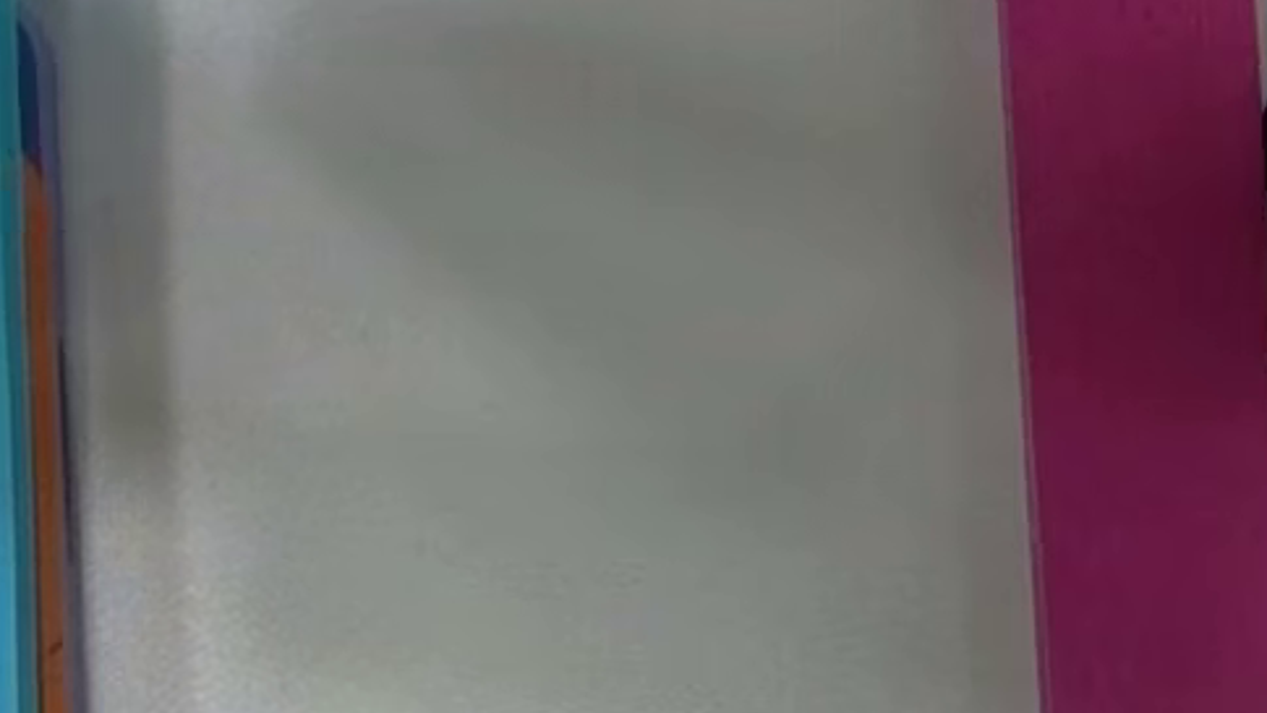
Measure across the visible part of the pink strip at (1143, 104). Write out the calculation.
True size ≈ 1.8 cm
Edge pixels: (1005, 114), (1263, 97)
Size in the image = √((1263 - 1005)² + (114 - 97)²) = 259 px
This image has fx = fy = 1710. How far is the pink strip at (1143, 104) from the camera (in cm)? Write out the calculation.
Distance from the camera = focal length × true size / size in the image = 1710 × 1.8 / 259 = 11.9 cm
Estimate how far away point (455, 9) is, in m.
0.141
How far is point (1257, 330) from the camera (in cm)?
12.3
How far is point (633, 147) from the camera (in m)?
0.139
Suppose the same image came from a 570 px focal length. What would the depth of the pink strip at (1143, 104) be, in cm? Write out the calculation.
Distance from the camera = focal length × true size / size in the image = 570 × 1.8 / 259 = 4.0 cm
